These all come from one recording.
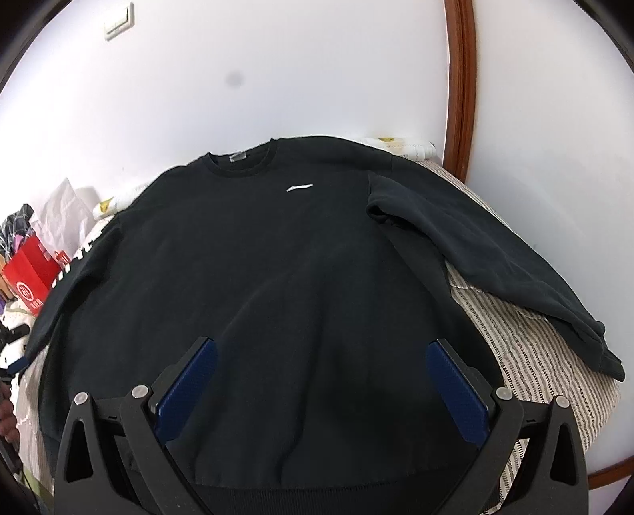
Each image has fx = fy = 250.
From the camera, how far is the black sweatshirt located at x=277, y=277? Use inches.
10.1 inches.
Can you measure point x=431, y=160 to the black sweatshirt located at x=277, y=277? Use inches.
21.5 inches.
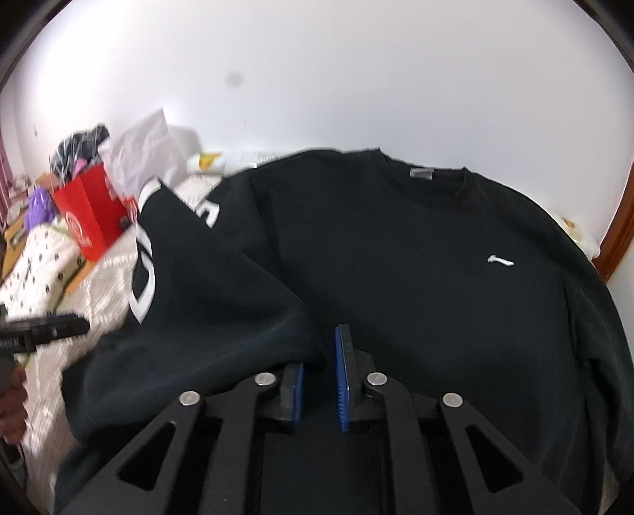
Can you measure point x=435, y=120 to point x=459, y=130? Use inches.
1.8 inches.
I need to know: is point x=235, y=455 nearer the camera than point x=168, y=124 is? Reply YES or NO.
YES.
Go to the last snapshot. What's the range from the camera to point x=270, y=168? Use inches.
15.7 inches.
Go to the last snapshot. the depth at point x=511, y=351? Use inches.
7.1 inches.
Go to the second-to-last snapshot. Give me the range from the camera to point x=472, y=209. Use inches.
12.8 inches.
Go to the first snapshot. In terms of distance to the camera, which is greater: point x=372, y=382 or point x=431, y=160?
Point x=431, y=160.
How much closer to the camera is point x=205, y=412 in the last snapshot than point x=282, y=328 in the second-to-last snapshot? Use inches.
5.8 inches.
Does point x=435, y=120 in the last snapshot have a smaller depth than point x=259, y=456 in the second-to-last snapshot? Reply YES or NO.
NO.
